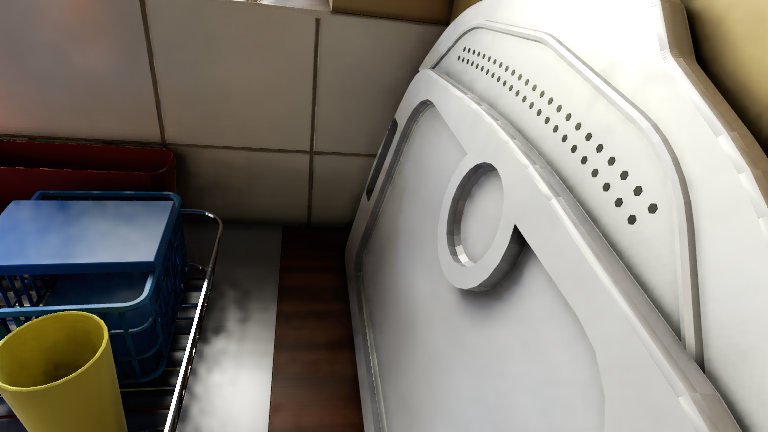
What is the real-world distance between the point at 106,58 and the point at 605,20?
1.872 feet

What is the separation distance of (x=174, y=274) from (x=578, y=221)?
445mm

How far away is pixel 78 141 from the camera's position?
0.609m

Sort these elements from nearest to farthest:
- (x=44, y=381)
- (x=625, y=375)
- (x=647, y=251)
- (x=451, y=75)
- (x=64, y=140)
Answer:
1. (x=625, y=375)
2. (x=647, y=251)
3. (x=44, y=381)
4. (x=451, y=75)
5. (x=64, y=140)

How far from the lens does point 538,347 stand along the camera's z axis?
251 millimetres

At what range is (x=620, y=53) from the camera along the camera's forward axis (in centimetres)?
24.3

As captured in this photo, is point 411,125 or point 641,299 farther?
point 411,125

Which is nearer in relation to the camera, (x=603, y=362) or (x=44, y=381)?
(x=603, y=362)

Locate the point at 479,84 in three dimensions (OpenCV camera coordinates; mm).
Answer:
(88, -121, 405)

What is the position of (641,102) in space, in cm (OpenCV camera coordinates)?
(13.1, -5.8, 22.4)

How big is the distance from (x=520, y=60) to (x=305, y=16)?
329 millimetres

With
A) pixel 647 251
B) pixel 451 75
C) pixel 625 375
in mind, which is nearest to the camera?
pixel 625 375

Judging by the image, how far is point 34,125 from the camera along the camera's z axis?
0.588 meters

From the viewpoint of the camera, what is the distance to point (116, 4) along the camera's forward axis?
20.64 inches

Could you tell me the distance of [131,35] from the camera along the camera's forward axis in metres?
0.545

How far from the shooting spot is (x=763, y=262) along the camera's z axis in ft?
0.524

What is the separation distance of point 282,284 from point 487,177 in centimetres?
37.8

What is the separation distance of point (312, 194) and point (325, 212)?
0.041 metres

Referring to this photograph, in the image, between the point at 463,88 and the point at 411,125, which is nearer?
the point at 463,88

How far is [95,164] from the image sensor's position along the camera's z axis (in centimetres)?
61.4

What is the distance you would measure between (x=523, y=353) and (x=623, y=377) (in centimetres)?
8.2

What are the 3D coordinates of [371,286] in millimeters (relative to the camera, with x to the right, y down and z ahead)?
(-16, 89, 558)

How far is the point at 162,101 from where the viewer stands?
59.5 centimetres
